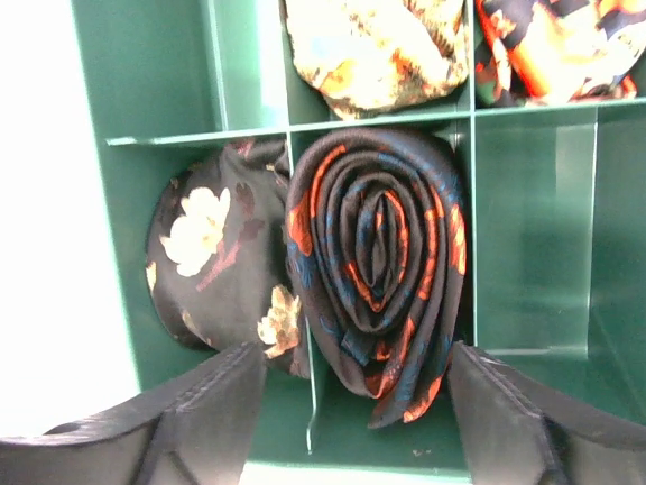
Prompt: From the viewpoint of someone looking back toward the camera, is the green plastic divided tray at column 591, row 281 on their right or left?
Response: left

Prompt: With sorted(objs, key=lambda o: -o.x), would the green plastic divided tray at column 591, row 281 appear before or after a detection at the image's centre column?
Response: before

